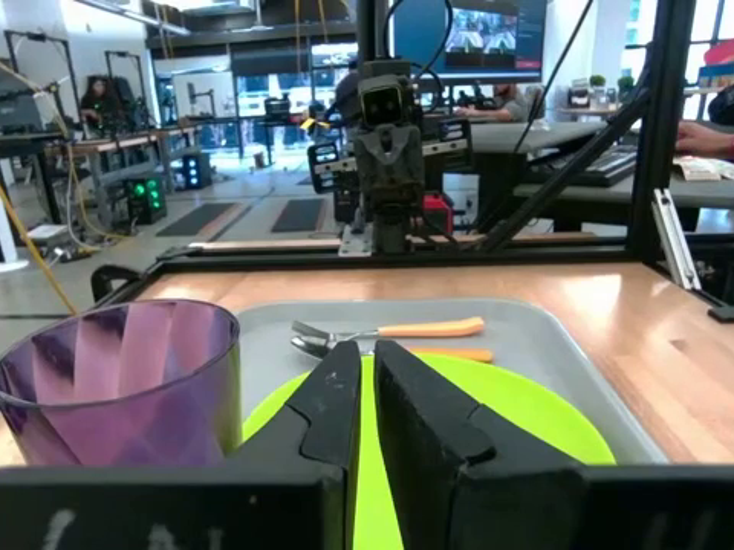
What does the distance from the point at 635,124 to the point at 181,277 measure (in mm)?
713

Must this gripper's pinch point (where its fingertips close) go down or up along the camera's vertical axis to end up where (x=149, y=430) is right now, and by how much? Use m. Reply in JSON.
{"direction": "down", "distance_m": 0.032}

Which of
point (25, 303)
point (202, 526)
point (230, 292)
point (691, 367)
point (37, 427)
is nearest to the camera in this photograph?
point (202, 526)

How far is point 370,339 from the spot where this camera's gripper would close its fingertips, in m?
0.419

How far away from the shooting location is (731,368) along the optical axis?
47.4 centimetres

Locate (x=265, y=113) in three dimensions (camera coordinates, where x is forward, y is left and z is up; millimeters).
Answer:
(5251, 1101, 1731)

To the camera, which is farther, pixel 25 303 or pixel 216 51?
pixel 216 51

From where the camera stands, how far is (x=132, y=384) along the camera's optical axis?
225 millimetres

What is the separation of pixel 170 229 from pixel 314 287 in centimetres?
374.0

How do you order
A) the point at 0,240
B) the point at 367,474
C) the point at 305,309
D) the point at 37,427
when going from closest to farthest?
1. the point at 37,427
2. the point at 367,474
3. the point at 305,309
4. the point at 0,240

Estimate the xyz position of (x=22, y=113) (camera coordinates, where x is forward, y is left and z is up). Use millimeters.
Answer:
(3498, 2591, 1214)

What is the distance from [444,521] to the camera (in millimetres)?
69

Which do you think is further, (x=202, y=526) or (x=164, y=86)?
(x=164, y=86)

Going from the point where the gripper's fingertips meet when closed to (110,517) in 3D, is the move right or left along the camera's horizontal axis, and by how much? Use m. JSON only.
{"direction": "left", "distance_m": 0.019}

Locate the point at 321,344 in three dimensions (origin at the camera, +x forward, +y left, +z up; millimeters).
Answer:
(497, 47, -70)

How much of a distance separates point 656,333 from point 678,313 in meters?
0.068

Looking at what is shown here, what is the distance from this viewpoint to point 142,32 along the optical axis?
521.9 cm

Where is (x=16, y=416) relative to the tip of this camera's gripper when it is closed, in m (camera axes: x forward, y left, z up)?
(0.042, 0.116, -0.026)

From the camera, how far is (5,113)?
340.5 centimetres

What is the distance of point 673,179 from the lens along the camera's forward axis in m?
0.922

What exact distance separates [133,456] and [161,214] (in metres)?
4.820

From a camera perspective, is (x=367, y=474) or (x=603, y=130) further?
(x=603, y=130)

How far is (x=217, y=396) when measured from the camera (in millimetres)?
180

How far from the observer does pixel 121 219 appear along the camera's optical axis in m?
4.317

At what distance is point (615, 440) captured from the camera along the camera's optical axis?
0.355 m

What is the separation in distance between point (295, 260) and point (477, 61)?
79.3cm

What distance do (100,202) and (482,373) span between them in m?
4.350
